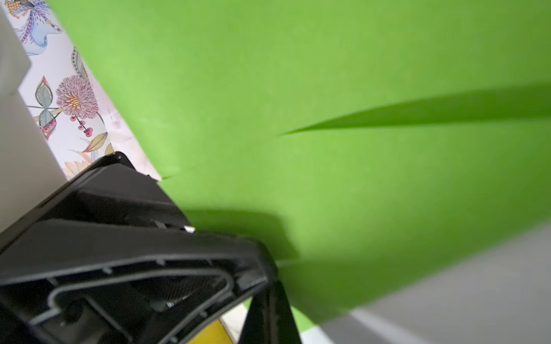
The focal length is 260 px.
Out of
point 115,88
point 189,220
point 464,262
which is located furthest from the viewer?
point 189,220

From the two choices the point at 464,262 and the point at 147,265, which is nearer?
the point at 464,262

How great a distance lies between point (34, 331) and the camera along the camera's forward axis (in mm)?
84

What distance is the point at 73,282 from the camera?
0.078m

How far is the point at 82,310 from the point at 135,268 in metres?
0.033

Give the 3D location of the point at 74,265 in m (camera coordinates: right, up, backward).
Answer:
(-0.058, -0.025, -0.074)

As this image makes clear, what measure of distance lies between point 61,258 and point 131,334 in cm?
4.3

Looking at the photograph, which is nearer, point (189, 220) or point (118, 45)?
point (118, 45)

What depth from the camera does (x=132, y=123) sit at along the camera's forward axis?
0.237ft

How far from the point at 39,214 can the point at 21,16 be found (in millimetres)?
632

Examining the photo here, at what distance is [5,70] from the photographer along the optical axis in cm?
7.9

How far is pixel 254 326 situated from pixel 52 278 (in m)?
0.062

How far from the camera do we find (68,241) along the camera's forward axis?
0.262ft

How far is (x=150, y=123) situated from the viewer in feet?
0.227

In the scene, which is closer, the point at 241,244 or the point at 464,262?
the point at 464,262

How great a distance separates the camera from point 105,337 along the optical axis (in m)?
0.098

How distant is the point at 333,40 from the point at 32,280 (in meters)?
0.104

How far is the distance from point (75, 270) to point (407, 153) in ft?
0.295

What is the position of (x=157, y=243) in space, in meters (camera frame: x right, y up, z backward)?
(-0.036, -0.020, -0.077)

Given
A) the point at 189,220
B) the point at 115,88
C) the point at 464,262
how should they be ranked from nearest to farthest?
the point at 464,262
the point at 115,88
the point at 189,220

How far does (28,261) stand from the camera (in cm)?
7.5

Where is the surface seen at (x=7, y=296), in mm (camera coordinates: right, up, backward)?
(-80, -35, -76)

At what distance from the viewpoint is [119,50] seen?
0.060 metres
